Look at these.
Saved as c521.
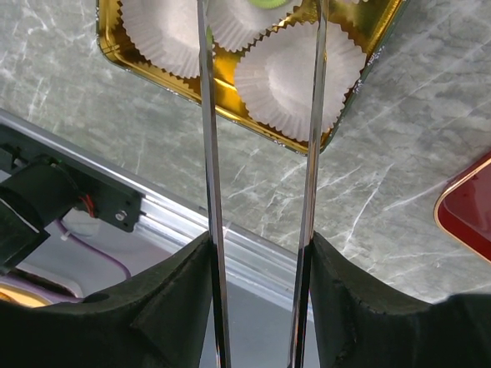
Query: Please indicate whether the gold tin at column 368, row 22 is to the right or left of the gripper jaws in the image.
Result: Right
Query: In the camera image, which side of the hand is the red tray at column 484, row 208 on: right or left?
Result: Right
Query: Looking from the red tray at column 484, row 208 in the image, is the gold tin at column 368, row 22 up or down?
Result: Up
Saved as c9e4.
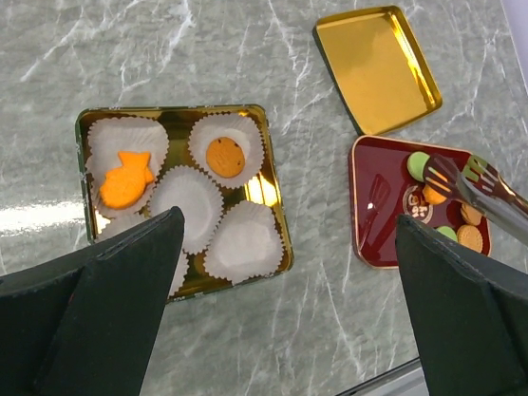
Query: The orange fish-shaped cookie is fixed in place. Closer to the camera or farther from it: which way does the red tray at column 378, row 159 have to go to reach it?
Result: Closer
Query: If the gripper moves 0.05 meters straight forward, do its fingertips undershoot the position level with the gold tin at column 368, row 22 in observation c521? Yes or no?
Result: Yes
